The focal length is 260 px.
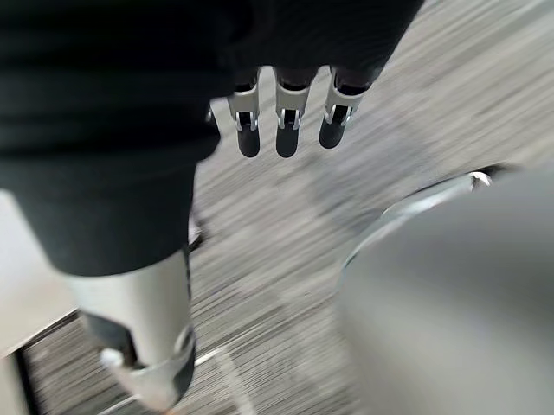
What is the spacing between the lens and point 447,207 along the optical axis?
0.205 m

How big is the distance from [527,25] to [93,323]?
0.872 metres

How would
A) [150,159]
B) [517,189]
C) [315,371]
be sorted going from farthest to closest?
[315,371]
[517,189]
[150,159]

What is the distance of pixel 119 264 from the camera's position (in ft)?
0.256

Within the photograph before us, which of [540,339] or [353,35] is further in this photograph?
[540,339]

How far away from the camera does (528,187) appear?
174 mm

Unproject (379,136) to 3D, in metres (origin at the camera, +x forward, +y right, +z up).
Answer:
(0.559, 0.234, 0.175)

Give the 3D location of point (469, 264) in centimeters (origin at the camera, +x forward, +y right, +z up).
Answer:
(16.3, 12.5, -3.0)

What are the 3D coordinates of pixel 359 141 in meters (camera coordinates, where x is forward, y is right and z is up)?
(0.567, 0.194, 0.166)

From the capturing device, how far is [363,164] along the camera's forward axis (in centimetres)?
55.7

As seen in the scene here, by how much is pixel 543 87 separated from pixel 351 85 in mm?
667

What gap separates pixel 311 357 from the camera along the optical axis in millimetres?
514

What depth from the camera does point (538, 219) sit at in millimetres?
156

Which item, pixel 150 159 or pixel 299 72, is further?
pixel 299 72

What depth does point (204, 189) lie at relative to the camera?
24.64 inches

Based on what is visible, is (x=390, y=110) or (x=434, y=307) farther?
(x=390, y=110)

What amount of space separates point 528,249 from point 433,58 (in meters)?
0.586

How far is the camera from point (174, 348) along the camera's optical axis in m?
0.103

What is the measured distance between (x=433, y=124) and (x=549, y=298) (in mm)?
509

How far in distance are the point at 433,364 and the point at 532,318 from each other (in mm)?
57

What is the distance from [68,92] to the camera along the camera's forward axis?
4.9cm

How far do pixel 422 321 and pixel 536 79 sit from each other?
655mm

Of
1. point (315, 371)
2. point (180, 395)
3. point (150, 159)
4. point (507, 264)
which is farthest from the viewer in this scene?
point (315, 371)
